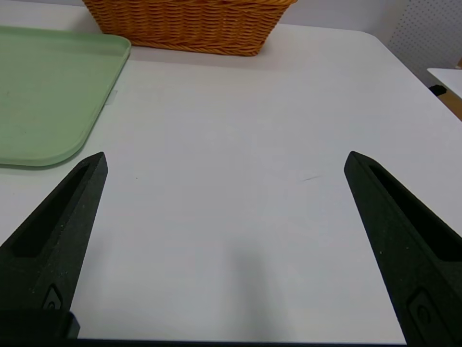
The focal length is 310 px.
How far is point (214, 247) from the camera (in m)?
0.205
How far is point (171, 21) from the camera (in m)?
0.407
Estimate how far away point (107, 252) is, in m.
0.196
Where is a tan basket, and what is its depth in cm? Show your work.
Position in the image: (222, 27)
Opposite edges: (100, 27), (273, 27)
Apparent span = 273 - 100 = 173 px
True span ≈ 23.5 cm
Distance from the camera = focal length · true span / apparent span = 310 · 23.5 / 173 = 42.1 cm
